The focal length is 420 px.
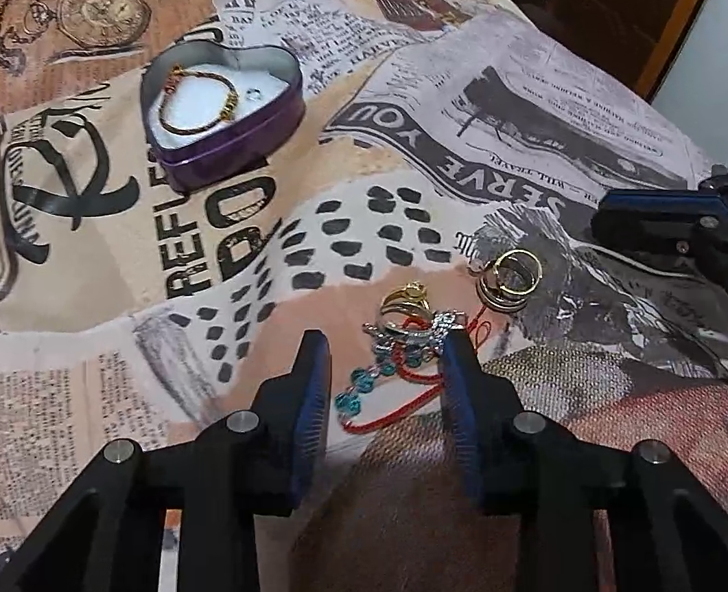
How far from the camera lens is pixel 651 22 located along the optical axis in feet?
3.93

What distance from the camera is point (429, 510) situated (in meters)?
0.11

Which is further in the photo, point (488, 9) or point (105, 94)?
point (488, 9)

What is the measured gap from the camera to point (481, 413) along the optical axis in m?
0.08

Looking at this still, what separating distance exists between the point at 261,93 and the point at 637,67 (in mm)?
1940

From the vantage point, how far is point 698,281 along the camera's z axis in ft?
0.45

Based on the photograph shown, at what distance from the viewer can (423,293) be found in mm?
153

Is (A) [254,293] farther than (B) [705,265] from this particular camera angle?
Yes

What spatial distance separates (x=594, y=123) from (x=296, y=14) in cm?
26.4

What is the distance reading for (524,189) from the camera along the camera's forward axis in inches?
7.22

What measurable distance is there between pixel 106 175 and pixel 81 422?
145 millimetres

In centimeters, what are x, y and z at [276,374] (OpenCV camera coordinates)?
(-2.8, 2.6, 13.4)

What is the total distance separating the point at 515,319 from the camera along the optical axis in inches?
5.72

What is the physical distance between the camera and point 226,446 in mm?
76

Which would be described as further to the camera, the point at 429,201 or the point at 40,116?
the point at 40,116

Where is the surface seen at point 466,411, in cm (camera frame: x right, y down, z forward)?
(2.1, 2.5, 8.6)

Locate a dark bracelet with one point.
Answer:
(199, 103)

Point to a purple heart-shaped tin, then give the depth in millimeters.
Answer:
(243, 137), 207 millimeters

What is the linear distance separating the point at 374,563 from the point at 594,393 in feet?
0.28
